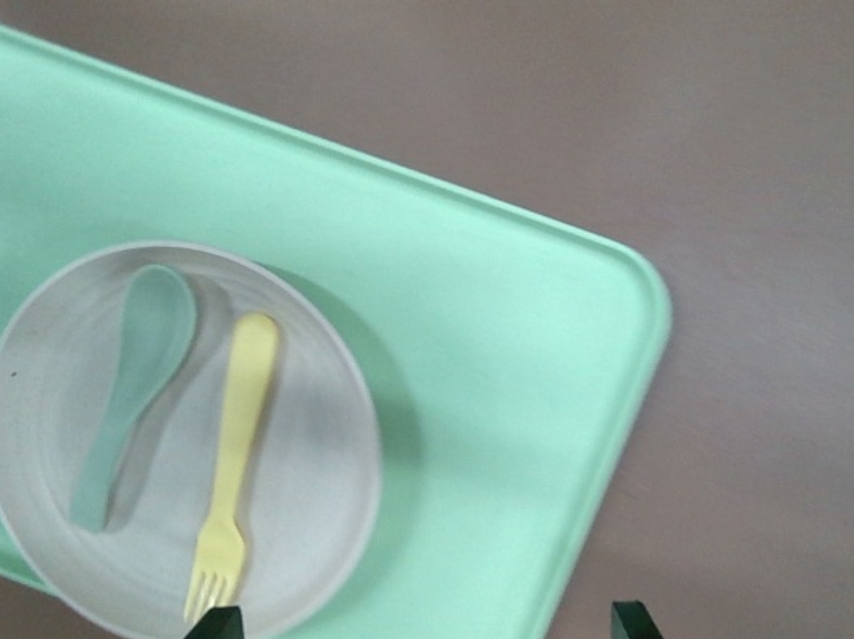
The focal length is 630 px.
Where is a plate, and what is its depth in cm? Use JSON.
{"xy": [313, 471], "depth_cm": 31.3}
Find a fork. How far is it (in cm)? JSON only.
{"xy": [220, 552], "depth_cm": 31.9}
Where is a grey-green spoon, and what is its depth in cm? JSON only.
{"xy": [160, 310], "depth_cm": 30.1}
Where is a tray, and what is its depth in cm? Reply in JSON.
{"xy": [504, 329], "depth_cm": 29.6}
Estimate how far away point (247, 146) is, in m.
0.296
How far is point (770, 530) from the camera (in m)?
0.299
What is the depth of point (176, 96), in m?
0.293
